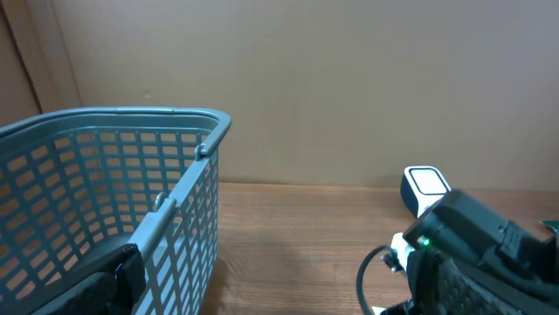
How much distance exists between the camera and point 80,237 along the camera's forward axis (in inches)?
20.09

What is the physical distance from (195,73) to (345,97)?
14.35 inches

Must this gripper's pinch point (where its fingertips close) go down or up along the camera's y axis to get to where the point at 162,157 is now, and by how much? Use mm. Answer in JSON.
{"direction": "up", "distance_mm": 34}

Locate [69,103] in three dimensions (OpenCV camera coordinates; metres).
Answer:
(-0.552, -0.143, 0.734)

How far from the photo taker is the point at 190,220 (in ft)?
0.99

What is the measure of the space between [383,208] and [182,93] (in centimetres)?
56.8

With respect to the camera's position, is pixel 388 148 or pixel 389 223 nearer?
pixel 389 223

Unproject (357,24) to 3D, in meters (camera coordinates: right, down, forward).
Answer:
(0.166, -0.287, 0.607)

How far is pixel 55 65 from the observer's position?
0.69 meters

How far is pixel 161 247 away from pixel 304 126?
1.718ft

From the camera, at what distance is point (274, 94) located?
2.254 feet

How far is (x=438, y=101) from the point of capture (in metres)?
0.67

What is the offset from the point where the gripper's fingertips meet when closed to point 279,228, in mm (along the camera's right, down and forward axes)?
(-2, 120, 524)

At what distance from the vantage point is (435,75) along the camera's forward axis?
640 mm

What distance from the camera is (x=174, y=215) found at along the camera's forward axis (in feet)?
0.72

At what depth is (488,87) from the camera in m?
0.64

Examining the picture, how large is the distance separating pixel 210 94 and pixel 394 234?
0.53 m

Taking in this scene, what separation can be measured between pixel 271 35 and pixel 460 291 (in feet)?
2.10

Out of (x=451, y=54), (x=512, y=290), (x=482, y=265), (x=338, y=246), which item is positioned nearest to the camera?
(x=512, y=290)

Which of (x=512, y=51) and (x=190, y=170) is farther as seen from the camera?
(x=512, y=51)

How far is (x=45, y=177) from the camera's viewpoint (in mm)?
422

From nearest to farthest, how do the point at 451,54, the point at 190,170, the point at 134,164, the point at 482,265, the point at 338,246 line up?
the point at 482,265 < the point at 190,170 < the point at 134,164 < the point at 338,246 < the point at 451,54

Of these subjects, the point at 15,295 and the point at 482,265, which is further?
the point at 15,295

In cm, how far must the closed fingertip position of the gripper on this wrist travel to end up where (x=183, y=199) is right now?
16.2

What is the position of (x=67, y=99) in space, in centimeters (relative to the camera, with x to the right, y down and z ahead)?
(-55.3, -15.3, 72.9)

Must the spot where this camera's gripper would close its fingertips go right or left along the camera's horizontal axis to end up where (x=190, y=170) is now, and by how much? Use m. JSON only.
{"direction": "left", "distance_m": 0.088}

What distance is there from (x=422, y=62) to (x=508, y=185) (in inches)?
16.61
